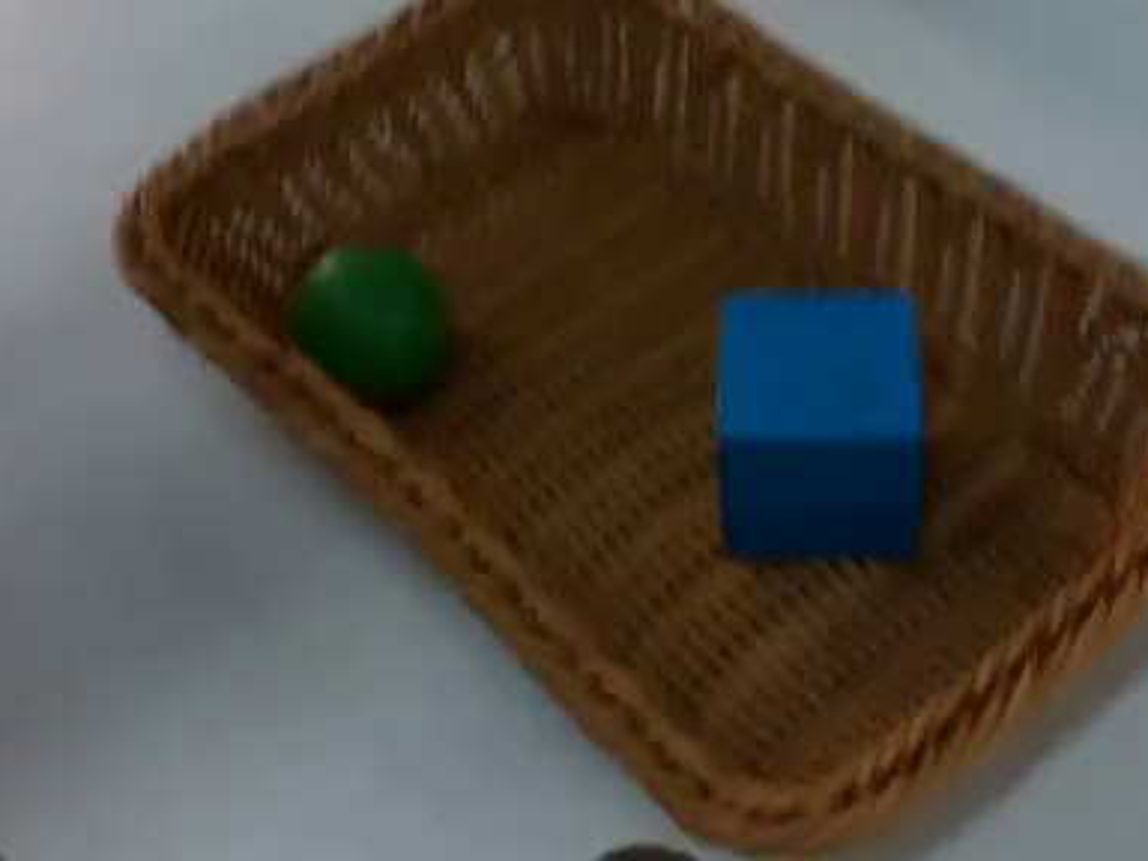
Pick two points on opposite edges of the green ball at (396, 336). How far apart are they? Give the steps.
Real size ≈ 4.5 cm
Opposite edges: (315, 268), (441, 374)
Size in the image = √((441 − 315)² + (374 − 268)²) = 165 px
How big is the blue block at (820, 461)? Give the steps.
Real size ≈ 6.6 cm
Opposite edges: (820, 294), (820, 554)
Size in the image = 554 − 294 = 260 px
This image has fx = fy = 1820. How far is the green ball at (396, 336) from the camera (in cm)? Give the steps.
Depth = focal length × real size / size in the image = 1820 × 4.5 / 165 = 49.6 cm
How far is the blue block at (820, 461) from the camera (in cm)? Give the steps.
Depth = focal length × real size / size in the image = 1820 × 6.6 / 260 = 46.2 cm
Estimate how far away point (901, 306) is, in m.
0.460
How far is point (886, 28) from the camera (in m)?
0.641
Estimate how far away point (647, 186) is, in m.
0.573
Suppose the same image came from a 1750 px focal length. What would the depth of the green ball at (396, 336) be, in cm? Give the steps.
Depth = focal length × real size / size in the image = 1750 × 4.5 / 165 = 47.7 cm
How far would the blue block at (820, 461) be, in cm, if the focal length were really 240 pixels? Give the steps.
Depth = focal length × real size / size in the image = 240 × 6.6 / 260 = 6.1 cm
